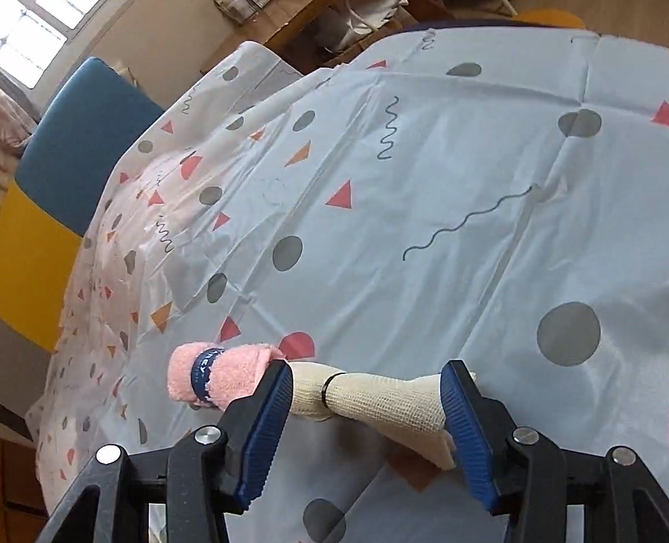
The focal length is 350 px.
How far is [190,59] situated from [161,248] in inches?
36.47

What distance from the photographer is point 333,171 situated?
291 millimetres

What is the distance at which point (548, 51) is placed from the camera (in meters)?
0.20

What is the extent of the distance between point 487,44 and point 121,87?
827 mm

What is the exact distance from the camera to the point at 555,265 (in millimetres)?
151

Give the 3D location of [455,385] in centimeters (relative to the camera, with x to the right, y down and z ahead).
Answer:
(3.6, 3.5, 9.8)

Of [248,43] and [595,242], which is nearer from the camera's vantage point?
[595,242]

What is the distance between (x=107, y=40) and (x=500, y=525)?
4.378 feet

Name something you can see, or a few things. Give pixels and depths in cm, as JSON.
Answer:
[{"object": "beige cloth roll", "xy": [385, 402], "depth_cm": 13.7}, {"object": "tablecloth", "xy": [488, 229], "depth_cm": 18.3}, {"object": "pink towel roll", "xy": [217, 374], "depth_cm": 22.1}]

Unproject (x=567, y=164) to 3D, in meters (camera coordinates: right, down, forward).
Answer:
(0.134, -0.063, 0.164)

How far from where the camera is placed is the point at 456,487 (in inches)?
5.40

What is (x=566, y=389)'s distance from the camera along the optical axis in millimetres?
125

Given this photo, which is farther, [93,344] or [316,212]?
[93,344]

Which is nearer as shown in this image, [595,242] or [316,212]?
[595,242]

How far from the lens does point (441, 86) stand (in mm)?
254

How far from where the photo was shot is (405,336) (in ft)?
0.62

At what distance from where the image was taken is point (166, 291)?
350mm

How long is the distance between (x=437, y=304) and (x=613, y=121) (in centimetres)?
16.4
